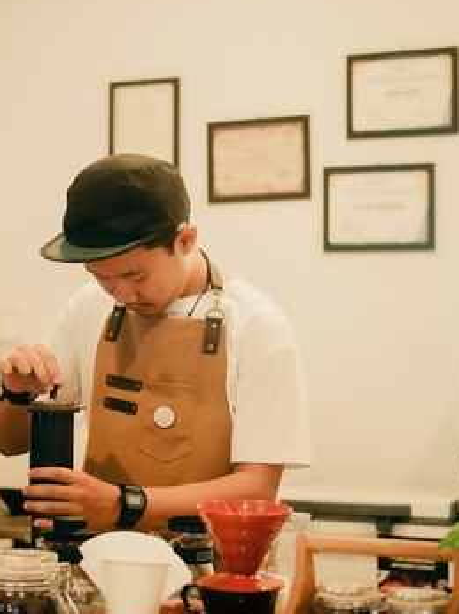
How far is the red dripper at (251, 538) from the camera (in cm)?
216.6
